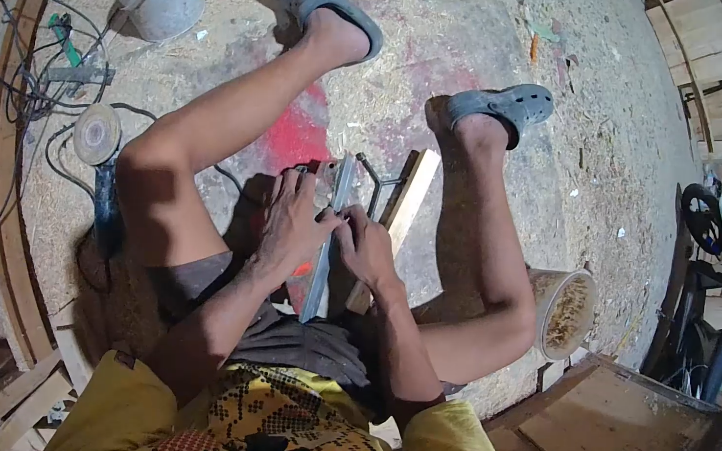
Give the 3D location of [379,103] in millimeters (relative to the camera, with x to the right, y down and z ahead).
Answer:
(42, -249, 579)

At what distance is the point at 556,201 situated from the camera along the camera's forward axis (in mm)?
707

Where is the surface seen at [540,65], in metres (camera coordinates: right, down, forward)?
(0.556, -0.460, 0.688)

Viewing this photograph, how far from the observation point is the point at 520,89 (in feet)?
1.761

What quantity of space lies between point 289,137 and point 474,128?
0.365 metres

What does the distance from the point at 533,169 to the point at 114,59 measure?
1054 millimetres

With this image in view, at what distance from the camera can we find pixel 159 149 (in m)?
0.318

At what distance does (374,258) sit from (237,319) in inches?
8.70

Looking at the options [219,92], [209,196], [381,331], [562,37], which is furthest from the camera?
[562,37]

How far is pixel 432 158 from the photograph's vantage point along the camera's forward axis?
0.577 metres

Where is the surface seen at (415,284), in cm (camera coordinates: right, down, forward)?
(11.6, 12.5, 62.5)

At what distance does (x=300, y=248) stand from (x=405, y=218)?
0.839 ft

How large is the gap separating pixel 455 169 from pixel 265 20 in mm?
529

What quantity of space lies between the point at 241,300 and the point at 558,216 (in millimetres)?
797

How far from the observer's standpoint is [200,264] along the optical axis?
375 millimetres

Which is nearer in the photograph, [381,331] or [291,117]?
[381,331]

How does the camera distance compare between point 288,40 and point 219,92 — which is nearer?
point 219,92

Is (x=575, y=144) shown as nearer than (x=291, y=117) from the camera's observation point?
No

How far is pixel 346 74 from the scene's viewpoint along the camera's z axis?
557 mm

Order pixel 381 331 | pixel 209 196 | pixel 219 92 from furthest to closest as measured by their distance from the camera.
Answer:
pixel 209 196, pixel 381 331, pixel 219 92

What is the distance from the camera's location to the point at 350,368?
45.4 cm

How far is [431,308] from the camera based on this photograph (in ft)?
2.084

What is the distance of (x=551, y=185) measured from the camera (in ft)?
2.297
